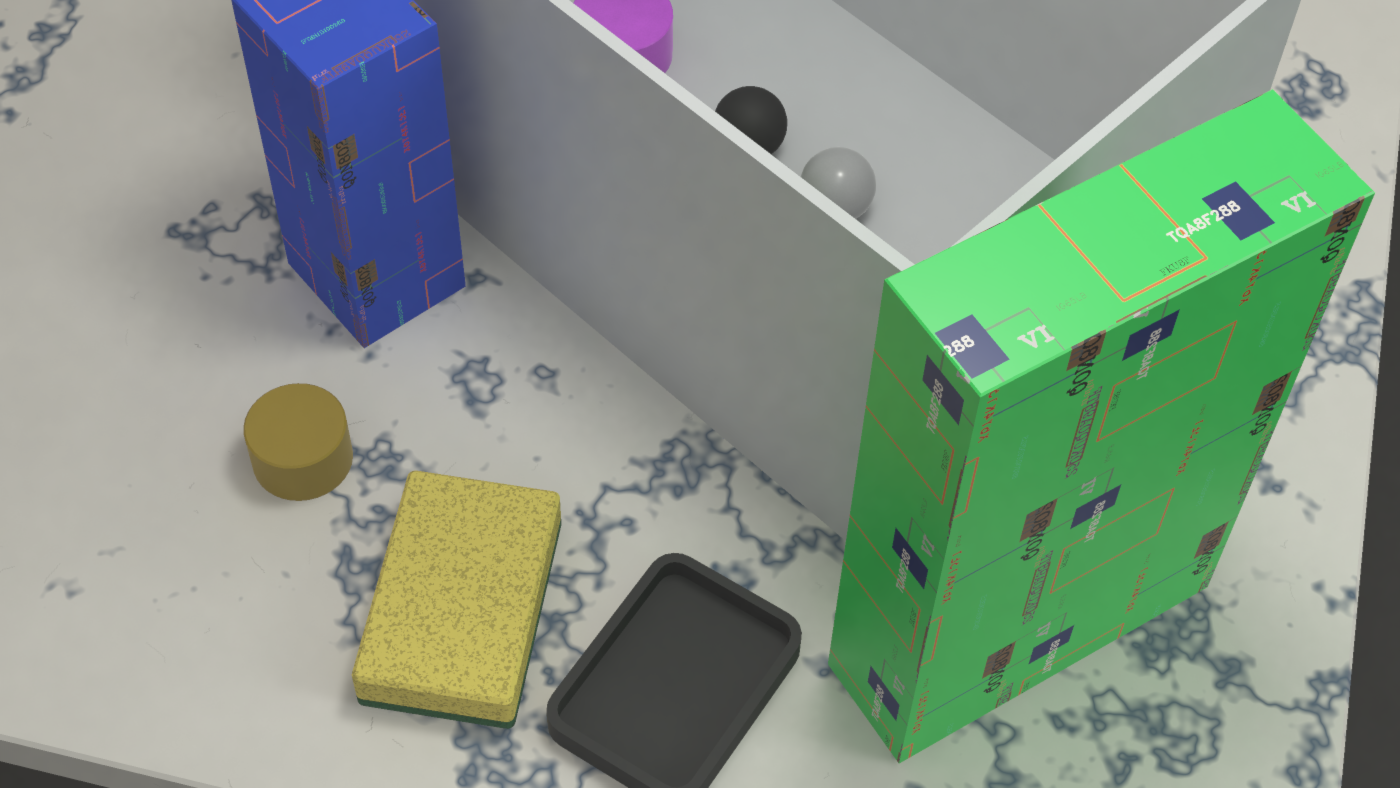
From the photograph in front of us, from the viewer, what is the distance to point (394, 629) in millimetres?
1006

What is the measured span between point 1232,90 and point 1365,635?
0.881 metres

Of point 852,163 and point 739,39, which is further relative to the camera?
point 739,39

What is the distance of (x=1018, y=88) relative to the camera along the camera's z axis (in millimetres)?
1187

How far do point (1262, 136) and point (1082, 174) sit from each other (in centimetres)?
11.7

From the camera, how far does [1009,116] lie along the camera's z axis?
1208 millimetres

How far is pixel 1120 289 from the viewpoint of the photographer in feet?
2.579

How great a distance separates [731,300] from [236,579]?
0.885ft

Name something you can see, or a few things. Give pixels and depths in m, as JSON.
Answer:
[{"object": "box", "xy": [1079, 414], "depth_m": 0.818}, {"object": "cylinder", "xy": [298, 441], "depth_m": 1.057}]

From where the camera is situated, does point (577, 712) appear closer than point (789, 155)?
Yes

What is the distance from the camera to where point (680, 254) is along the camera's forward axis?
1015 mm

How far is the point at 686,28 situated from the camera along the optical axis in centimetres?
125.0

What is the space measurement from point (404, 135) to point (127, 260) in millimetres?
210

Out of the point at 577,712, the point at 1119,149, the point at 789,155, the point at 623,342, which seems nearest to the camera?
the point at 1119,149

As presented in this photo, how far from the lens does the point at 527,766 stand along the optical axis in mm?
999

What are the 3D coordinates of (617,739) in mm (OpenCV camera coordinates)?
(-37, 156, 1004)

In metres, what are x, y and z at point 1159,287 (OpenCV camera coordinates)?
(0.162, -0.038, 0.787)

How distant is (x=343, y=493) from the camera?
3.535 feet
